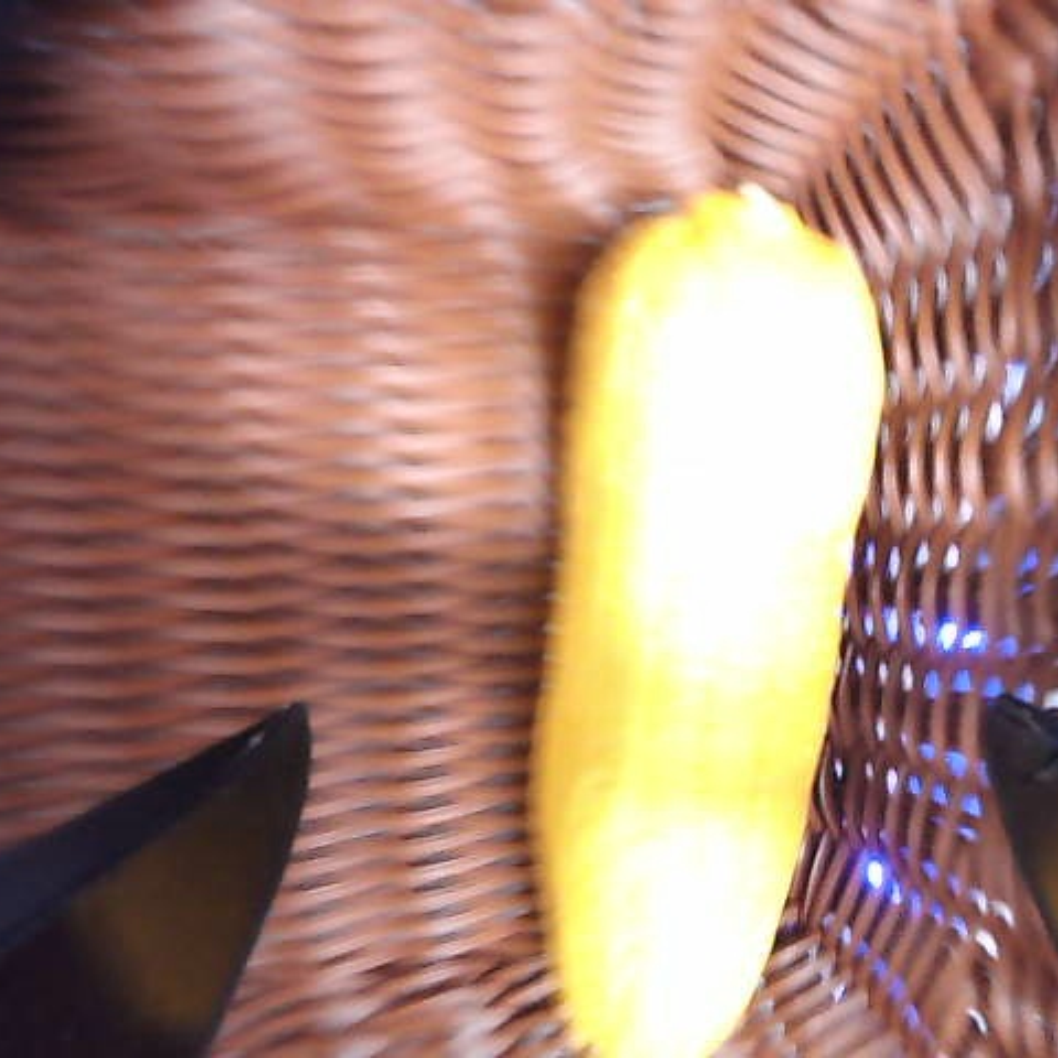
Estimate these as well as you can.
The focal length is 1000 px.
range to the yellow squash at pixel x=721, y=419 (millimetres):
180
